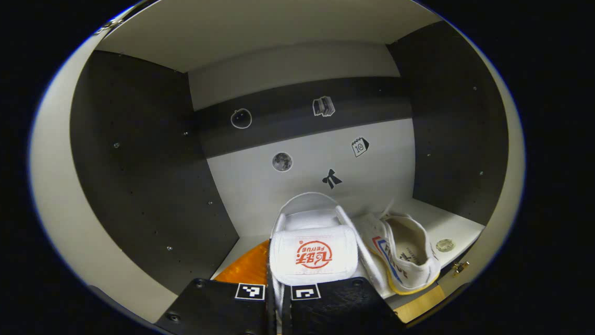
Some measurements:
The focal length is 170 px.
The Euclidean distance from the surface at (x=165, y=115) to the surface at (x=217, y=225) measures 0.25 meters.
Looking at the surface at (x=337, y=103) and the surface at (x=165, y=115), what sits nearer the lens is the surface at (x=165, y=115).
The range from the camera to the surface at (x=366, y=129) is 0.32 meters.
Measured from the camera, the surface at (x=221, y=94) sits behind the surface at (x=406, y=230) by 0.11 meters.
